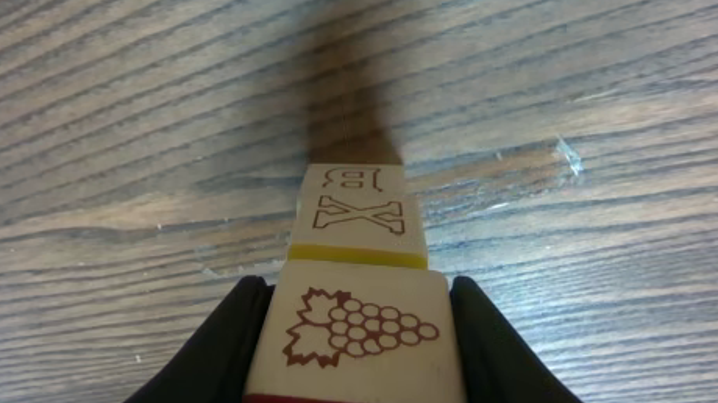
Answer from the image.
The separation between the fingertips and the cube at (358, 339) measures 2 cm.
